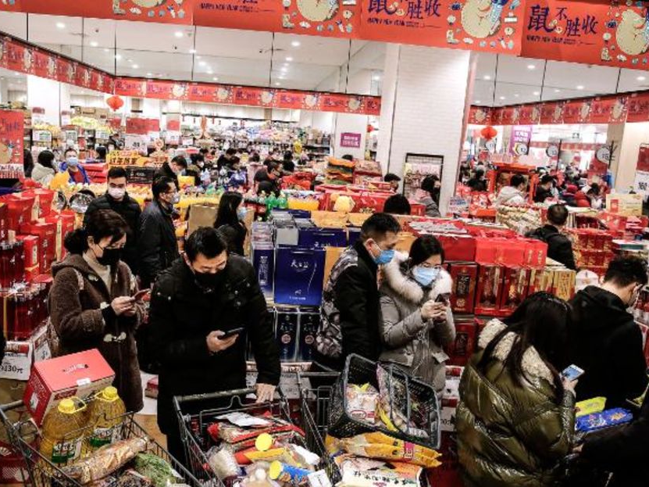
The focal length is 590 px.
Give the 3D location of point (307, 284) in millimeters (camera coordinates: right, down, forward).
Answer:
(-132, 309, 4455)

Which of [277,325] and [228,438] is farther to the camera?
[277,325]

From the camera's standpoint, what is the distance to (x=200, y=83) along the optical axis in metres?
18.4

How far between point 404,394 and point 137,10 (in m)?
4.72

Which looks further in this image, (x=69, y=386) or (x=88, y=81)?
(x=88, y=81)

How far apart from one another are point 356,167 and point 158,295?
25.2ft

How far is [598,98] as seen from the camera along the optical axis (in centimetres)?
1502

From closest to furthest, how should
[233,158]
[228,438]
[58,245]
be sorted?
[228,438]
[58,245]
[233,158]

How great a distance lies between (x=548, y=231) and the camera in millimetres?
6340

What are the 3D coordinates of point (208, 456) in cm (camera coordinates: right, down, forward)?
(-45, 83, 226)

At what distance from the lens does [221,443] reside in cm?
229

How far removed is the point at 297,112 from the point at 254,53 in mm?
19978

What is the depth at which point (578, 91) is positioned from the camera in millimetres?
21614

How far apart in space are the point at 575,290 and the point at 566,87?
58.7ft

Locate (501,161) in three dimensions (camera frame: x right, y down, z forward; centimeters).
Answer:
(544, -253, 1820)

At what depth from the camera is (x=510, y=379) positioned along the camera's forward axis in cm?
258

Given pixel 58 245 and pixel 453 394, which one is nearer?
pixel 453 394

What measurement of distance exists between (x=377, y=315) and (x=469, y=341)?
1282 mm

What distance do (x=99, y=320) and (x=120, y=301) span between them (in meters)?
0.15

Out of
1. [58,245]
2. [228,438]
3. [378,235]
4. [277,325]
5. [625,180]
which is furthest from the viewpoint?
[625,180]

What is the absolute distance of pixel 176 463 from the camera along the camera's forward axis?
7.66 ft

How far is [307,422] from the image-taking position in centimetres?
254

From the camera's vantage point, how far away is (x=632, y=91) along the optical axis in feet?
44.3
